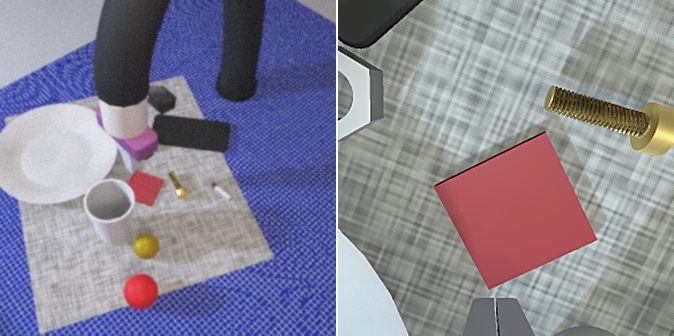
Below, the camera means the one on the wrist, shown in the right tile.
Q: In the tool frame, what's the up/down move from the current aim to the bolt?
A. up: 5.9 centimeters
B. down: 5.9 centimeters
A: A
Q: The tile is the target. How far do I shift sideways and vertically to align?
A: right: 1.3 centimeters, up: 1.6 centimeters
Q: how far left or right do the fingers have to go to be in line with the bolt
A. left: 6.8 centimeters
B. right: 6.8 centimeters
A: B
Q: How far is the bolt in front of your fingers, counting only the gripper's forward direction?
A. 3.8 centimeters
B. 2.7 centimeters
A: A
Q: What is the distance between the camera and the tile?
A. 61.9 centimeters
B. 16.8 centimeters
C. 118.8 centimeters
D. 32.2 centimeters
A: B
